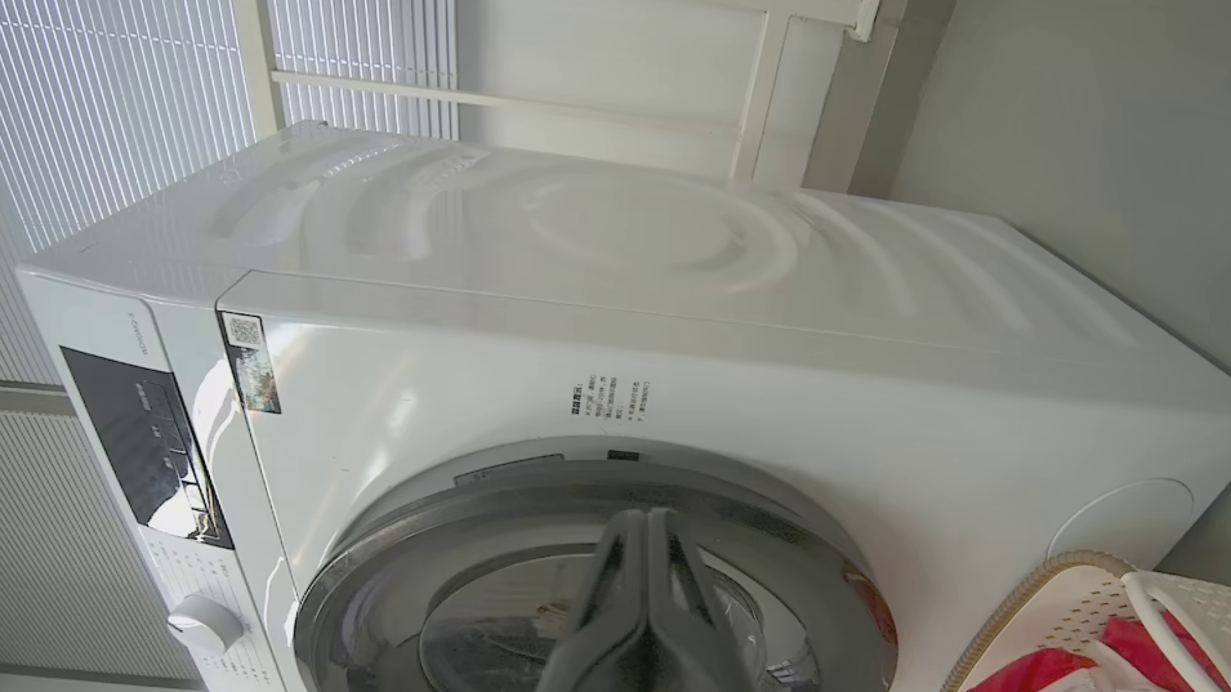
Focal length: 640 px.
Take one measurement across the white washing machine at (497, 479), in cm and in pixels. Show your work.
Real size ≈ 78.5 cm
Edge pixels: (88, 428), (1154, 563)
Apparent size = √((1154 - 88)² + (563 - 428)²) = 1075 px
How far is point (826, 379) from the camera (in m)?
0.39
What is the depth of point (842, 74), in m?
1.06
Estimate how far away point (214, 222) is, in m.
0.45
